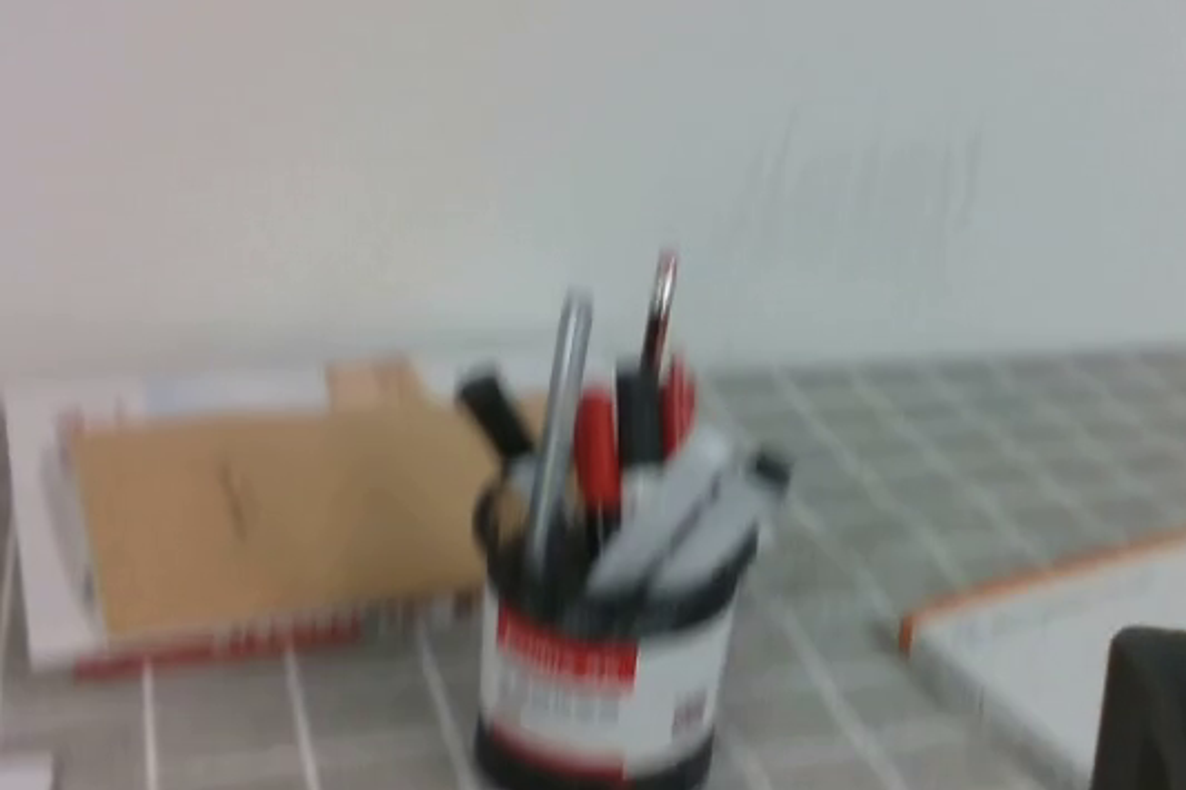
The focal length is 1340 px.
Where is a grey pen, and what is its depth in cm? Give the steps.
Pixel: (566, 381)
Edges: (533, 579), (581, 292)
Size in the image = √((581 − 533)² + (579 − 292)²) = 291 px
Actual size ≈ 8.9 cm
Distance = focal length × actual size ÷ size in the image = 1340 × 8.9 ÷ 291 = 41.0 cm
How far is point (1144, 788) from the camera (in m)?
0.101
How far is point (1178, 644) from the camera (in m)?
0.108
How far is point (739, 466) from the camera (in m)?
0.385
